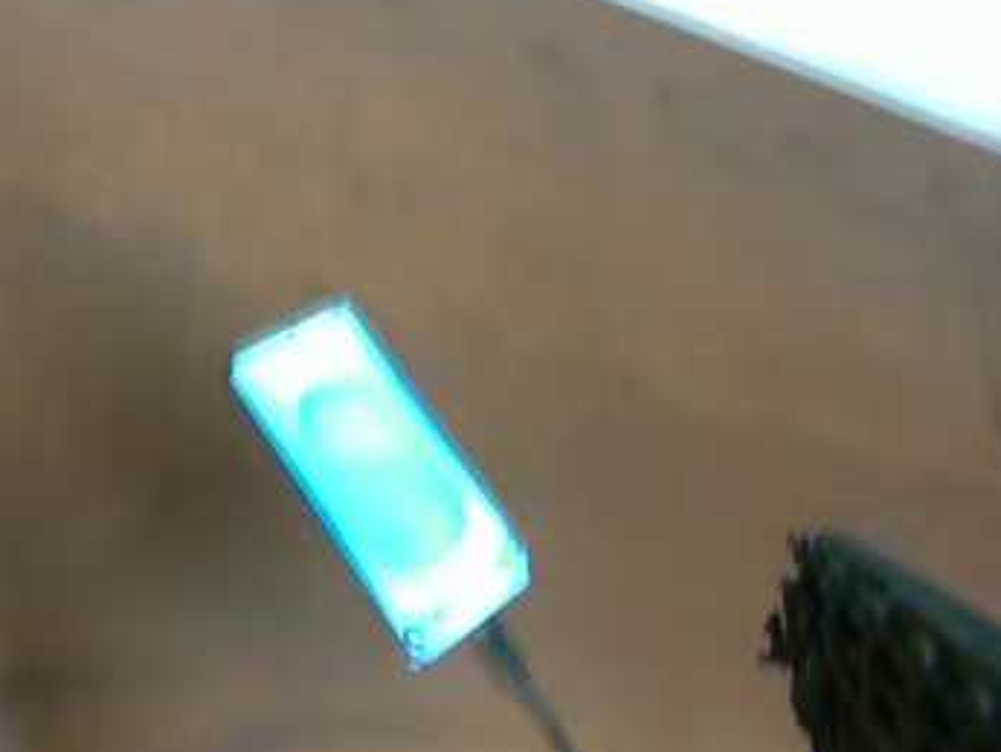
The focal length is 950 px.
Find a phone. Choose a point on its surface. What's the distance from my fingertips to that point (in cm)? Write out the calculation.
Where the fingertips would meet: at (366, 585), depth: about 9.5 cm
Phone: at (416, 524), depth: about 39.0 cm
Forward = object depth - fingertip depth = 39.0 - 9.5 = 29.5 cm
Right of the fingertips: about 1.8 cm
Down from the fingertips: about 7.9 cm
Distance = sqrt(forward^2 + right^2 + down^2) = sqrt(29.5^2 + 1.8^2 + 7.9^2) = 30.6 cm
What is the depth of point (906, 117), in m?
0.752
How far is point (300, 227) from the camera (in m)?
0.473
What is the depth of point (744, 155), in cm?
64.1
